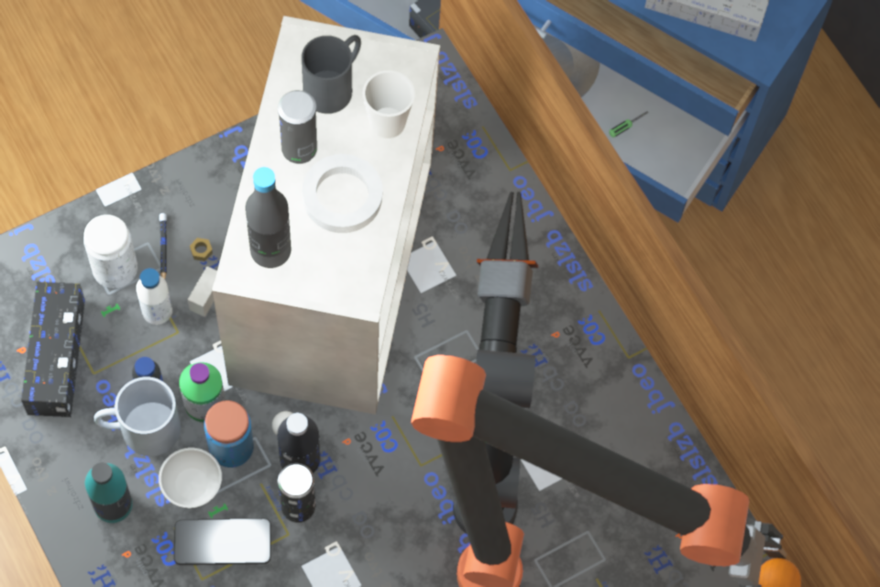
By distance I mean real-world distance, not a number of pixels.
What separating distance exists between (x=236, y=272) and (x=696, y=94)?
110.5 cm

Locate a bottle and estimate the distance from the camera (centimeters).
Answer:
(268, 221), 278.5 centimeters

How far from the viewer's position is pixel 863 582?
289.6 cm

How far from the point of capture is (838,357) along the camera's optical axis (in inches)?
157.77

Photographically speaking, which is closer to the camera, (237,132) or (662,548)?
(662,548)

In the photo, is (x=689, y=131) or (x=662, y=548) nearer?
(x=662, y=548)

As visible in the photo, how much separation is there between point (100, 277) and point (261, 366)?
32.8 cm

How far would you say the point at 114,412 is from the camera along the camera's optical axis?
10.266ft

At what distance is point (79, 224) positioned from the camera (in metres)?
3.352

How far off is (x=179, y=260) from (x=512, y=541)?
743 millimetres

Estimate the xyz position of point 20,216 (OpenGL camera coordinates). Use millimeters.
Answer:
(-826, 151, -4061)

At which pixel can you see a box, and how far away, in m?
(203, 293), 3.265 m

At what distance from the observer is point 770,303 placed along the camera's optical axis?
13.279 feet

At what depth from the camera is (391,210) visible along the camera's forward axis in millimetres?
2963

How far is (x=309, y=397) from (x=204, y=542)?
0.279 meters

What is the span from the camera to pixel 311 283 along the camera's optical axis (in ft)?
9.556

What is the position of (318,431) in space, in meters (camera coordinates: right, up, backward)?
(-0.183, -0.207, -3.102)

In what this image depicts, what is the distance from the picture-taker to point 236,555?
3.134 m

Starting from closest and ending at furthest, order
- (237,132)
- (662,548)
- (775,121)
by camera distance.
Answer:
(662,548)
(237,132)
(775,121)
